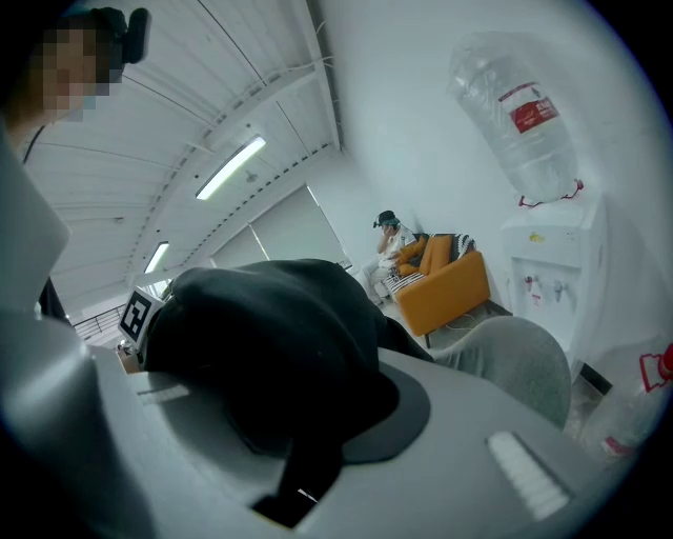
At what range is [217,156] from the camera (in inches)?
63.96

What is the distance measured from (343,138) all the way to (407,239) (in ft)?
7.44

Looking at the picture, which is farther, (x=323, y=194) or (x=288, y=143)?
(x=323, y=194)

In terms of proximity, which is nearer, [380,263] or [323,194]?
[380,263]

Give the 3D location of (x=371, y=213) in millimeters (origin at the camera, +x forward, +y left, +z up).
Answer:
(3009, -733, 1026)

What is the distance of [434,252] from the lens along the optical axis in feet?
3.91

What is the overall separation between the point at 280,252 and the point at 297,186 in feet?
4.98

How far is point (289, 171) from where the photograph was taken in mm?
3076

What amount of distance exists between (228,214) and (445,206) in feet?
13.43

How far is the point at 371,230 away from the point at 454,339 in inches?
97.05

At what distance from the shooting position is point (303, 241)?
3519 millimetres

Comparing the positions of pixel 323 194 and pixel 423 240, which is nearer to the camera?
pixel 423 240

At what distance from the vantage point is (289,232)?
3517 millimetres

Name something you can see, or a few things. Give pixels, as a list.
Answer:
- bag [264,348]

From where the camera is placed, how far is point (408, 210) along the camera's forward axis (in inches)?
68.87

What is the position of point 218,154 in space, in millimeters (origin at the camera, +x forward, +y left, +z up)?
(1601, 1550, 1487)

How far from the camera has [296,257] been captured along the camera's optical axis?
142.45 inches

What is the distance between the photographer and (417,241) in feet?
5.20
